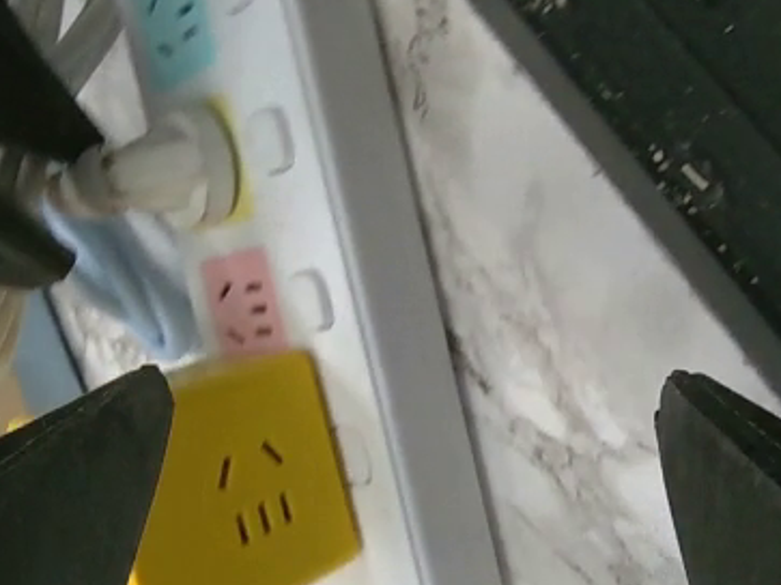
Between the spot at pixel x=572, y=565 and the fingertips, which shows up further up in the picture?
The fingertips.
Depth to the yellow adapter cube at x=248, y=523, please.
20.0 centimetres.
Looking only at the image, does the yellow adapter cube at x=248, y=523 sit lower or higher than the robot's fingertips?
Lower.
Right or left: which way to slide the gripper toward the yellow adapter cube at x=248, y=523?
Left.
